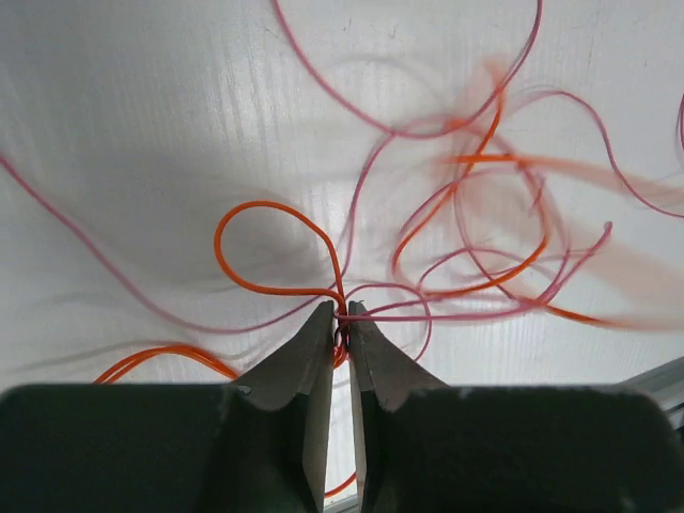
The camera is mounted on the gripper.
[request] What distance is point (611, 258) from the camera at (cm)? Roughly is fine. Just the number.
[reply] 22
[request] What distance is point (290, 283) from the camera at (cm)? Roughly is fine. Just the number.
[reply] 15
[request] What distance is point (611, 357) from the camera at (cm)? Roughly is fine. Just the number.
[reply] 26
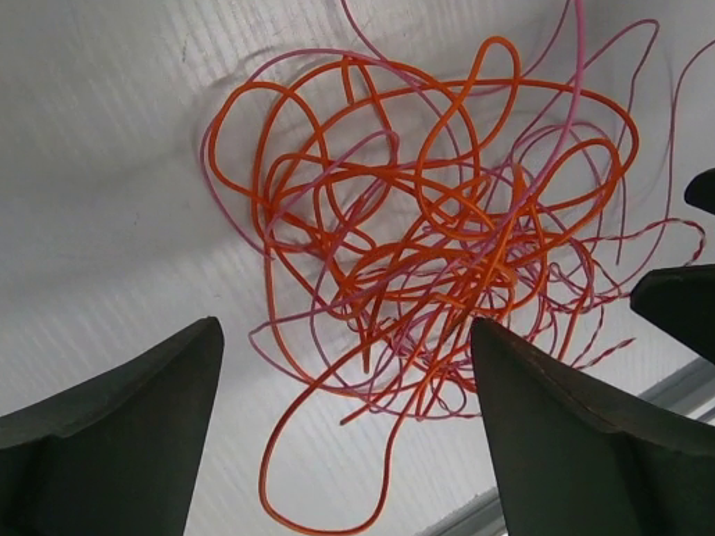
[request] What distance is point (301, 285) from the camera at (cm)? Roughly is fine. Just the number.
[reply] 21
[request] What distance is point (279, 374) from the camera at (cm)? Roughly is fine. Just the number.
[reply] 22
[request] What distance is point (192, 165) from the camera at (cm)? Roughly is fine. Just the number.
[reply] 17
